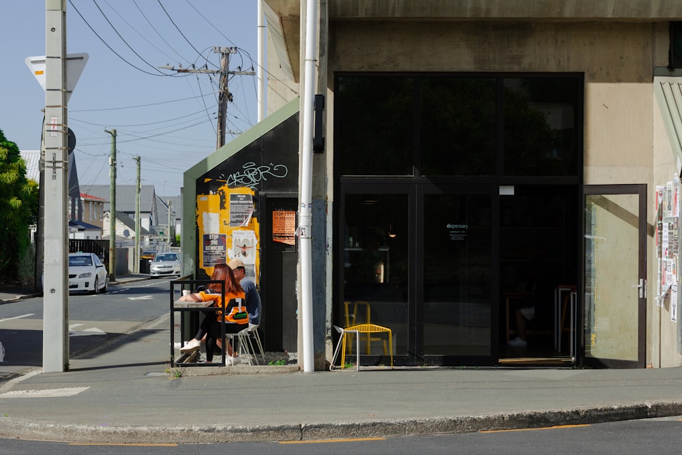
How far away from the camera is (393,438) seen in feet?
23.3

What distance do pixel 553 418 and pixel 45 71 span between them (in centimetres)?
806

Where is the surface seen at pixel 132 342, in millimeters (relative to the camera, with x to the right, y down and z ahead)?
(-4121, 2279, 15508)

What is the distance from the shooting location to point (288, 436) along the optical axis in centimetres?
709

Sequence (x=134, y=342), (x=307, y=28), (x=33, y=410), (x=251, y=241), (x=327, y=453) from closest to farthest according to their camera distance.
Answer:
(x=327, y=453), (x=33, y=410), (x=307, y=28), (x=251, y=241), (x=134, y=342)

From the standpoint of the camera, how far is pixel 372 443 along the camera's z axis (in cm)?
695

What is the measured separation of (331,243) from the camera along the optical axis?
1086 cm

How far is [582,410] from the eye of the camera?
773 centimetres

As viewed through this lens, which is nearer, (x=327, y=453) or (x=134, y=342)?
(x=327, y=453)

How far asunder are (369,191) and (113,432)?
5.15 m

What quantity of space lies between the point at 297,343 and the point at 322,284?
129 centimetres

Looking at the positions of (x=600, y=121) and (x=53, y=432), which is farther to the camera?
(x=600, y=121)

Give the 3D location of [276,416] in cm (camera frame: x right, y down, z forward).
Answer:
(-62, 181, 752)

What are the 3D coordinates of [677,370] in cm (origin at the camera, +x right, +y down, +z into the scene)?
(429, 182, 998)

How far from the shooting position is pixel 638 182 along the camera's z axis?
35.6 ft

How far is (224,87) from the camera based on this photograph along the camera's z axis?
3350cm

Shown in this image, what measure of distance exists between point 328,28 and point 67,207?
440 cm

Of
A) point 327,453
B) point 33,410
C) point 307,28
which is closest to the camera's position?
point 327,453

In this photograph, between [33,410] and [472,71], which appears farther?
[472,71]

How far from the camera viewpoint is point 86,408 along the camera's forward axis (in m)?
8.09

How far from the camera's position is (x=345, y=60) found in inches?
430

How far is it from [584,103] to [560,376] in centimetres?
381

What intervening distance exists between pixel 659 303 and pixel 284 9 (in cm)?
646
